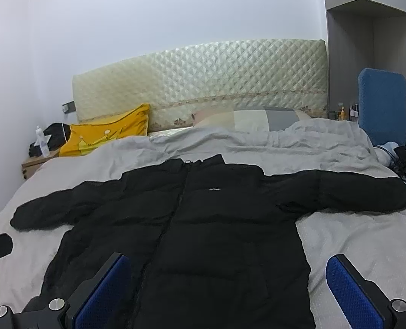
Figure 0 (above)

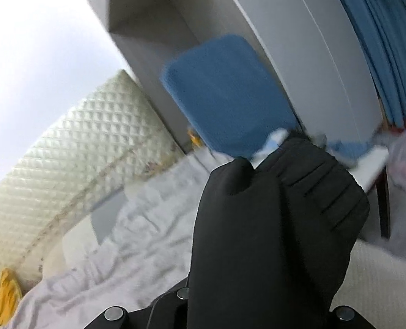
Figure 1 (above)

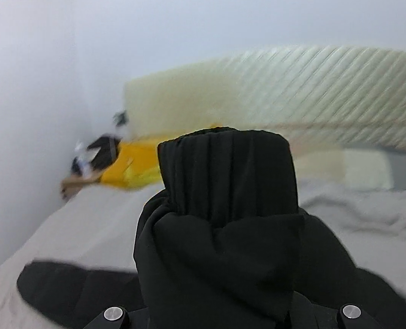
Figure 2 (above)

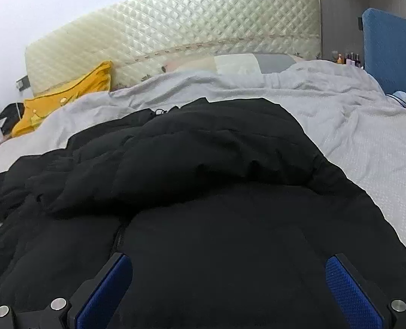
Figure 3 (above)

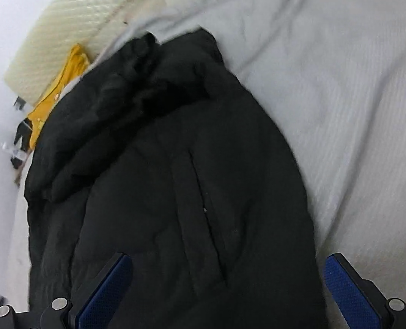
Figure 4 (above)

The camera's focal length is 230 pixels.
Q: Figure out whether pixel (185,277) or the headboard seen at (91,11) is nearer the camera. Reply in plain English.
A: In the comparison between the headboard seen at (91,11) and pixel (185,277), the closer to the camera is pixel (185,277).
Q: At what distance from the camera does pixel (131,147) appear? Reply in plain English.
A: The distance from the camera to pixel (131,147) is 30.4 centimetres.
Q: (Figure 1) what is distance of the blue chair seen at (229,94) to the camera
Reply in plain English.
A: The depth of the blue chair seen at (229,94) is 74.9 centimetres.
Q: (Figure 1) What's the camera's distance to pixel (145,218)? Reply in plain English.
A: Pixel (145,218) lies at roughly 62.1 centimetres from the camera.
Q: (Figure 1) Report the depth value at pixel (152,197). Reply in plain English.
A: Pixel (152,197) has a depth from the camera of 68.1 centimetres.
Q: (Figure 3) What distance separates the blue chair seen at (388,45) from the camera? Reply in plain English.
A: Relative to the camera, the blue chair seen at (388,45) sits at a depth of 69.2 centimetres.
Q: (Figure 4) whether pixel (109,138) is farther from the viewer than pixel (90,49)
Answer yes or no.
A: no
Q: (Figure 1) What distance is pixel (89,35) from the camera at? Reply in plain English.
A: Measured from the camera, pixel (89,35) is 100.2 centimetres away.
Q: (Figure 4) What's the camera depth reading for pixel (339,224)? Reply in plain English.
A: The distance between the camera and pixel (339,224) comes out to 14.7 centimetres.
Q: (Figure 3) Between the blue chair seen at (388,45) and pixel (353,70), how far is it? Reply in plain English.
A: The vector from pixel (353,70) to the blue chair seen at (388,45) has a length of 25.3 centimetres.
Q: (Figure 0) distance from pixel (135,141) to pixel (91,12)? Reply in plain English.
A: Between pixel (135,141) and pixel (91,12), the distance is 118.0 centimetres.
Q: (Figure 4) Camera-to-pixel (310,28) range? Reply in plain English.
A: The camera is separated from pixel (310,28) by 28.2 centimetres.
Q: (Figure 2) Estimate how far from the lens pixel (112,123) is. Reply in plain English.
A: The distance between the lens and pixel (112,123) is 155.6 centimetres.
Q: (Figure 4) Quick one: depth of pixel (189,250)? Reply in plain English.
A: The range from the camera to pixel (189,250) is 17.1 centimetres.
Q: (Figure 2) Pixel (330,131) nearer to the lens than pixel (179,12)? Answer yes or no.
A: yes
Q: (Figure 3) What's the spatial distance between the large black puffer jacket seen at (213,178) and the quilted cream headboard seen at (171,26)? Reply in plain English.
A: Taking depth into account, the large black puffer jacket seen at (213,178) and the quilted cream headboard seen at (171,26) are 109.5 centimetres apart.
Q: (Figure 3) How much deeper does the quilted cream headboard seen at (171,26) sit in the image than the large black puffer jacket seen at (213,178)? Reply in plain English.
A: The quilted cream headboard seen at (171,26) is more remote from the camera than the large black puffer jacket seen at (213,178) by 79.1 centimetres.
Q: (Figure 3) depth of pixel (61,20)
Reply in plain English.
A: The z-distance from the camera to pixel (61,20) is 101.2 centimetres.
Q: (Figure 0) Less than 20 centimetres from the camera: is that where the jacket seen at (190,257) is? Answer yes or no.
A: no
